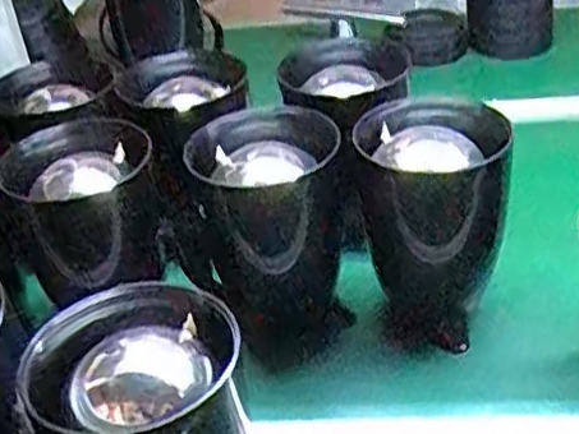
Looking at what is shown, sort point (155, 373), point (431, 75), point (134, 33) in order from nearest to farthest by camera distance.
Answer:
point (155, 373) < point (134, 33) < point (431, 75)

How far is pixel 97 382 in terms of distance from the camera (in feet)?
1.642

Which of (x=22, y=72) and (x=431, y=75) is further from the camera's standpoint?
(x=431, y=75)

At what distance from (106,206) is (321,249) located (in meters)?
0.193

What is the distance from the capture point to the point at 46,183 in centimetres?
70.4

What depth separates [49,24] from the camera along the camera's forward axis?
1.507 meters

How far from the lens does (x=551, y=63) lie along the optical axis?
1279 mm

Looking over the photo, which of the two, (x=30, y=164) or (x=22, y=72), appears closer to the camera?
(x=30, y=164)

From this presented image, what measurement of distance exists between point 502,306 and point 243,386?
254mm

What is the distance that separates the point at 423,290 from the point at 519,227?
13.6 cm

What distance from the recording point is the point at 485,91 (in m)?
1.237

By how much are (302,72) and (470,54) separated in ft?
1.544

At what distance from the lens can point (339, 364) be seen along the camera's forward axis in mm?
741

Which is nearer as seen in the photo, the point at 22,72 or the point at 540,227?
the point at 540,227

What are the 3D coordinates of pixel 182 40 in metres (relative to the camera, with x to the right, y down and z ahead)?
(-0.149, -0.246, 1.139)

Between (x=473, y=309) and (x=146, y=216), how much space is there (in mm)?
316

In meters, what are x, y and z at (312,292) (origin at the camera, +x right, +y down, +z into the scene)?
(0.021, 0.070, 0.750)

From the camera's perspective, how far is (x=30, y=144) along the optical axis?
0.728 meters

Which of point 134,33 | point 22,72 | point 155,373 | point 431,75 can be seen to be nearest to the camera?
point 155,373

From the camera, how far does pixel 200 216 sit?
69.5 centimetres

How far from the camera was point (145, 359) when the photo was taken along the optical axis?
50.8cm

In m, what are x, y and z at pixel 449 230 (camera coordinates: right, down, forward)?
(0.138, 0.012, 0.705)

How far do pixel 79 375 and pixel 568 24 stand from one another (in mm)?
1029
